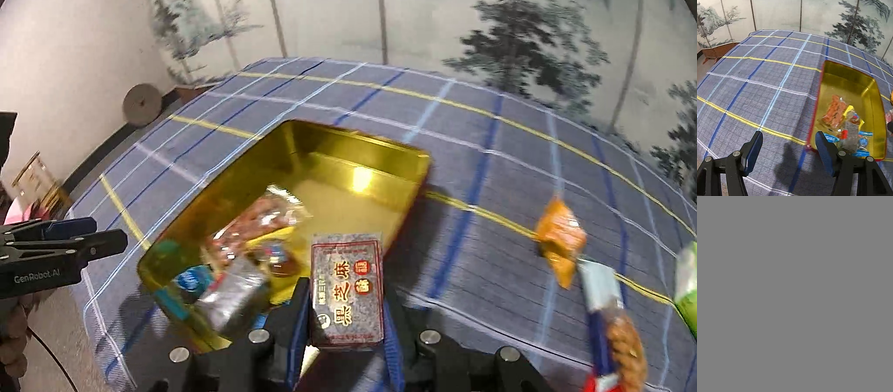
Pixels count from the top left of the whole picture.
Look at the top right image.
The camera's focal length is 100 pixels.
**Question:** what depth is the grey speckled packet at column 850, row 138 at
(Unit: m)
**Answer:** About 0.166 meters

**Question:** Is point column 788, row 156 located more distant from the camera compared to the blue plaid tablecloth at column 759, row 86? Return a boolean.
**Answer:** False

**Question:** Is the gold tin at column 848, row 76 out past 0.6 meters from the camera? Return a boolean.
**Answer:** False

